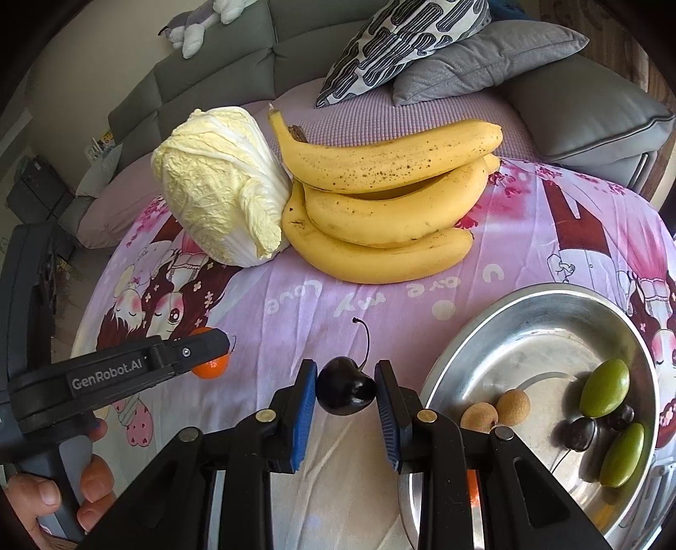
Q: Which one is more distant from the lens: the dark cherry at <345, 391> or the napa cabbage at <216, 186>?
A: The napa cabbage
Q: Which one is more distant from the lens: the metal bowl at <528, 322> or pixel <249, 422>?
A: The metal bowl at <528, 322>
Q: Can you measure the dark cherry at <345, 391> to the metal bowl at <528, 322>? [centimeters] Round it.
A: 15 cm
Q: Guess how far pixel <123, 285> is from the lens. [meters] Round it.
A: 0.33 m
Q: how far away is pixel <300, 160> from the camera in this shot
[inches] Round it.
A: 7 in
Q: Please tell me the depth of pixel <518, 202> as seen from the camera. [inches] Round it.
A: 9 in
